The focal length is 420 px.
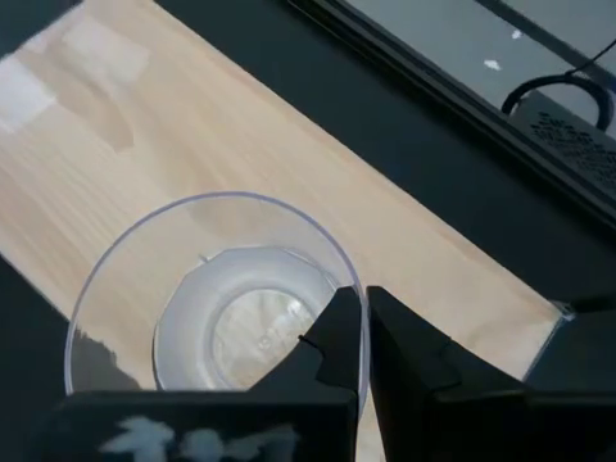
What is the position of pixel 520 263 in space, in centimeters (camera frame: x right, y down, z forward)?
(16.6, 2.6, 31.6)

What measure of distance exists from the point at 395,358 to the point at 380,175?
246mm

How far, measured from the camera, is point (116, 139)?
309 mm

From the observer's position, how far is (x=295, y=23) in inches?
15.57

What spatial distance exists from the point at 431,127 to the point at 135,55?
0.254 m

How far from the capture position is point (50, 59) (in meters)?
0.336

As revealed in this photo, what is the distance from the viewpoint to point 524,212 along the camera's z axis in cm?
33.2

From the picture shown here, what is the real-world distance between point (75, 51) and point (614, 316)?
1.544 feet

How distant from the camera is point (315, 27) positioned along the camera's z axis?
1.288 ft

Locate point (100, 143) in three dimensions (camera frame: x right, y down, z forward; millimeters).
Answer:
(-152, -65, 308)

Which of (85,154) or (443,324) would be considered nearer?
(443,324)

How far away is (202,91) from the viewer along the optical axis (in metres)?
0.324

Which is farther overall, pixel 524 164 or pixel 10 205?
pixel 524 164

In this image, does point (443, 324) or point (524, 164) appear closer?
point (443, 324)

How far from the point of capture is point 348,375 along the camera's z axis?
0.061 m

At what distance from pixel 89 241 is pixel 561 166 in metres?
0.378

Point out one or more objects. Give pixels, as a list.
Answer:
- tiny clear glass cup (216,308)

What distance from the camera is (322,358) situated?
6.6cm
